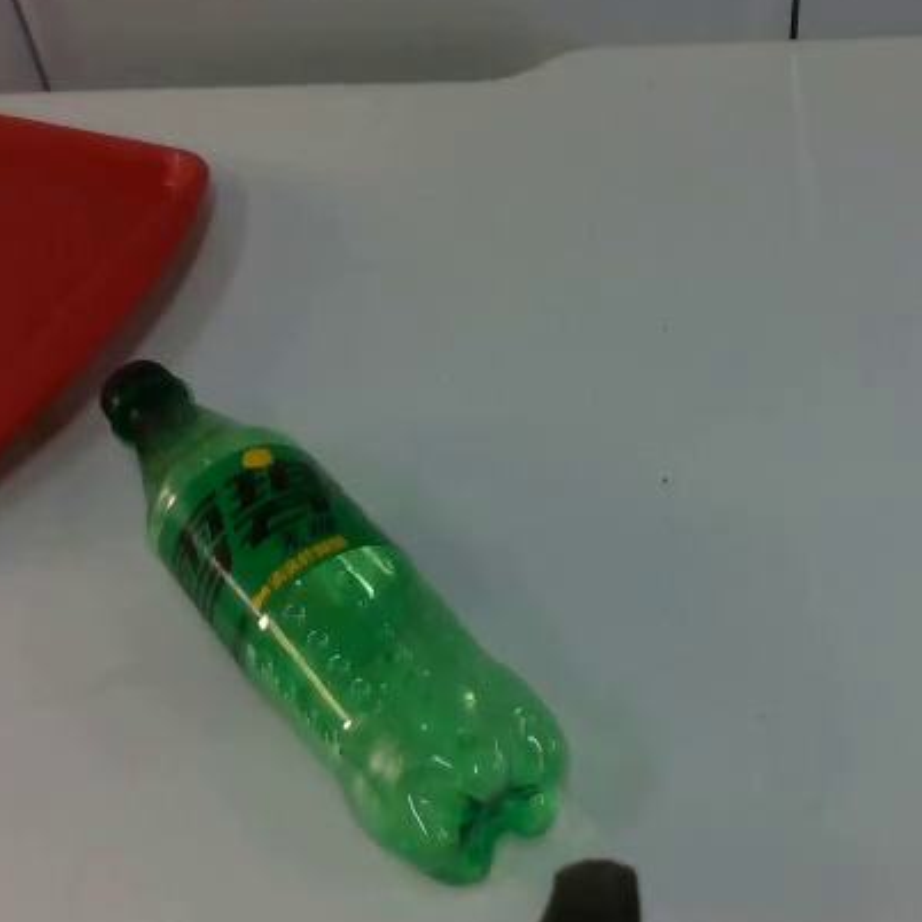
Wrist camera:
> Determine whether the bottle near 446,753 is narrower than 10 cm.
yes
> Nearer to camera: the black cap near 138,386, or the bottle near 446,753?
That's the bottle.
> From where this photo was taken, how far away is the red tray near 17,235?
63.5 cm or so.
